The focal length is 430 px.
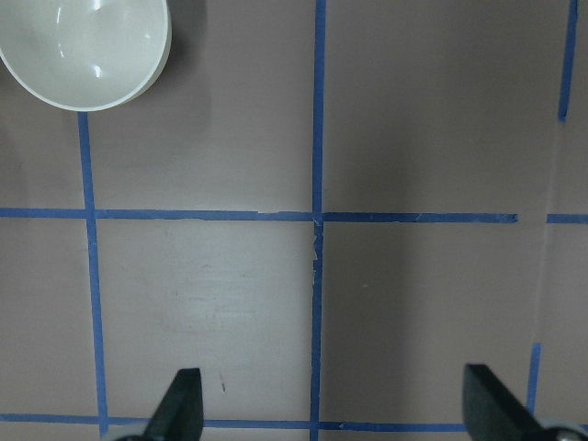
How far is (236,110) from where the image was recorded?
431 mm

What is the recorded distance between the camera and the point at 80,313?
0.469 meters

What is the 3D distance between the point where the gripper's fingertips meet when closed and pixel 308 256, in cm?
29.4

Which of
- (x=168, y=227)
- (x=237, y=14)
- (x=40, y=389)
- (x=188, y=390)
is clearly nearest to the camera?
(x=188, y=390)

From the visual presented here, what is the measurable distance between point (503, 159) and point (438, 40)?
0.444ft

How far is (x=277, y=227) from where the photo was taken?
44.9 centimetres

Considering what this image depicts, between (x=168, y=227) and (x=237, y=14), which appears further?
(x=168, y=227)

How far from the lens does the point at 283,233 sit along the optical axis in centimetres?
45.0

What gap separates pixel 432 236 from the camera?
0.447 metres

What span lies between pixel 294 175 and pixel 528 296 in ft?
0.923

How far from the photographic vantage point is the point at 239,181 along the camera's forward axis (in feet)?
1.451

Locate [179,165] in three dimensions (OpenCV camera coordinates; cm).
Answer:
(-12.1, -5.8, 44.1)

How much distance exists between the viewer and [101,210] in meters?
0.450

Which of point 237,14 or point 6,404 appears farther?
point 6,404

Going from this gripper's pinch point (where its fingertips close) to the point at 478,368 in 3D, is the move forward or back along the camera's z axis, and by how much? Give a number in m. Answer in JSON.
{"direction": "back", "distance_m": 0.023}

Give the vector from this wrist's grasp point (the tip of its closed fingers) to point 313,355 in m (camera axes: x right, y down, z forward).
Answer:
(0.007, 0.089, 0.311)

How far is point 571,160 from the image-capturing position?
431 millimetres

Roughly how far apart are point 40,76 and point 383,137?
0.326 meters

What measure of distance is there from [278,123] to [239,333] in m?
0.231

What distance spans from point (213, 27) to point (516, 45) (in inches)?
11.73

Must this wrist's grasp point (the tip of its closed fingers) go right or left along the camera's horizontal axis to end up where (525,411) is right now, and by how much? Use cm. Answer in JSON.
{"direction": "right", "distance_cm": 4.9}

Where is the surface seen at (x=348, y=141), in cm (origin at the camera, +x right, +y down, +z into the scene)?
(5.3, -8.2, 43.4)

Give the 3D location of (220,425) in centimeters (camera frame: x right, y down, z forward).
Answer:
(-8.6, 23.3, 48.7)

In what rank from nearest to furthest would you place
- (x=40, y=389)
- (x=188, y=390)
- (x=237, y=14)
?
(x=188, y=390)
(x=237, y=14)
(x=40, y=389)

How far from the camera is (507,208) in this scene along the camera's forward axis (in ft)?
1.445

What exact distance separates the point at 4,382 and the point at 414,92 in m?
0.552

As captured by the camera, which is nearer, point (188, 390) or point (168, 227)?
point (188, 390)
